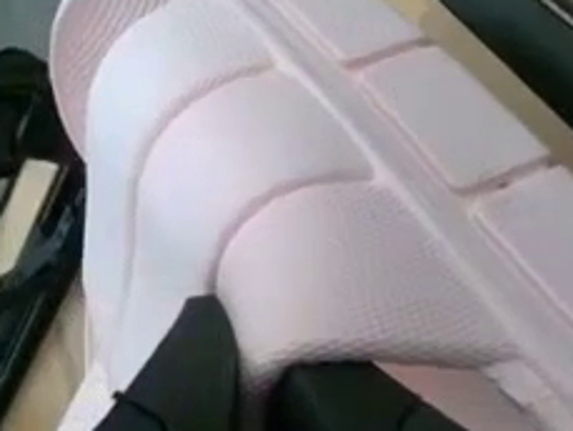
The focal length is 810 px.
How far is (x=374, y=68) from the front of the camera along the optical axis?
13.4cm

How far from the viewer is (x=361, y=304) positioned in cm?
9.5

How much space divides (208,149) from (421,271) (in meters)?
0.04

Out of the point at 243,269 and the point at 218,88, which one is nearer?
the point at 243,269

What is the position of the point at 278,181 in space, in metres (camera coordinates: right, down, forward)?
(-0.001, -0.005, 0.111)

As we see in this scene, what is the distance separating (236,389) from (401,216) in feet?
0.13

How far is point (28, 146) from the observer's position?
583mm

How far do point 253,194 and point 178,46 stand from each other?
3.8cm

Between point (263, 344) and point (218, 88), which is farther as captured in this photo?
point (218, 88)

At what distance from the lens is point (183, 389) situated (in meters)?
0.08

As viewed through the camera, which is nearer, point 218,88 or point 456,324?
point 456,324

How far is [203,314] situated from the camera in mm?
97

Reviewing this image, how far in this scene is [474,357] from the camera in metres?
0.10

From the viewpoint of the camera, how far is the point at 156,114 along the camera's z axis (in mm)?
128

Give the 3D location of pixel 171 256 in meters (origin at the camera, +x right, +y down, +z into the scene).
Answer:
(-0.017, 0.006, 0.118)

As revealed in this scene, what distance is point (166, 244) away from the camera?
4.70 inches

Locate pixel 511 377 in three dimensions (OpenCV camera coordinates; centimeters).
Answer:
(2.5, 1.8, 9.8)

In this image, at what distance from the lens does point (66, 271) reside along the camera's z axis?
684 mm

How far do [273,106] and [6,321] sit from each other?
67.3 cm

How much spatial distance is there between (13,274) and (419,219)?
2.112 ft

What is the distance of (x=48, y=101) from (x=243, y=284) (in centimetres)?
52.2
